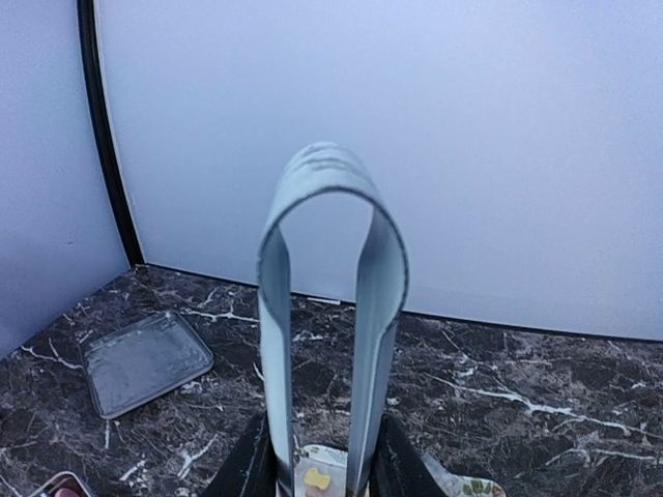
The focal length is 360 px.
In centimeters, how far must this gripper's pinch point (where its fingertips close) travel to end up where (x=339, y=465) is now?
26.6

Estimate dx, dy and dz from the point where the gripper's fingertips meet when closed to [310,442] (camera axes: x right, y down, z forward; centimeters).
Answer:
(-1.3, 15.6, 24.9)

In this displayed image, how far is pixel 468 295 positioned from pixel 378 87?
33.4 cm

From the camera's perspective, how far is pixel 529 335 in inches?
17.72

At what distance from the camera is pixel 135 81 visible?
0.597 metres

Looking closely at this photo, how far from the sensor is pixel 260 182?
0.578m

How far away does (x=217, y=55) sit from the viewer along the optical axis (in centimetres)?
50.8

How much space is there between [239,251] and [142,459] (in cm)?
42.0

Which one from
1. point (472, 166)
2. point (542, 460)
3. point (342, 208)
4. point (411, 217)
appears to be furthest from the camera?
point (342, 208)

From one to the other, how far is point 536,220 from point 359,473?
1.510 feet

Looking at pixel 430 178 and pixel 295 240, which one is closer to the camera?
pixel 430 178

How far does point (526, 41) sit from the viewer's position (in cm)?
33.4

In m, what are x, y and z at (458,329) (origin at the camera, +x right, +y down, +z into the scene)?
(0.200, 0.118, 0.487)

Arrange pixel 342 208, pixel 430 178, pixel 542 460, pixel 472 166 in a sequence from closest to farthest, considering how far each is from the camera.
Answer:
1. pixel 542 460
2. pixel 472 166
3. pixel 430 178
4. pixel 342 208

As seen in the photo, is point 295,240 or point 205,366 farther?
point 295,240

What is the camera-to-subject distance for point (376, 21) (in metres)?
0.398

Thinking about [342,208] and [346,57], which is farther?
[342,208]

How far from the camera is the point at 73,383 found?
42.1cm

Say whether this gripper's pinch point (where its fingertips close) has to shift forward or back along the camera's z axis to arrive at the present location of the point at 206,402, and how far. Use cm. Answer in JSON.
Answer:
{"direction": "forward", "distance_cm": 30.7}

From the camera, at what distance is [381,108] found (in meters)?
0.450

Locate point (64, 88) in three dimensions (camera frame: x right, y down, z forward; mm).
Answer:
(-555, -347, 571)

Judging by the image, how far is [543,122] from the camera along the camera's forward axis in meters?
0.370

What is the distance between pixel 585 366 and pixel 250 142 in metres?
0.609

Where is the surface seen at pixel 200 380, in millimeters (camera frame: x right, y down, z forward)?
(-164, 177, 437)

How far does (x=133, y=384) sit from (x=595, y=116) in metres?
0.712

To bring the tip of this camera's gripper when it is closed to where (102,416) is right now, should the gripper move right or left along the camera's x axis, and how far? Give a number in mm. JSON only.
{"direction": "left", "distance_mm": 282}

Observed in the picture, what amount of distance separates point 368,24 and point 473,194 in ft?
0.888
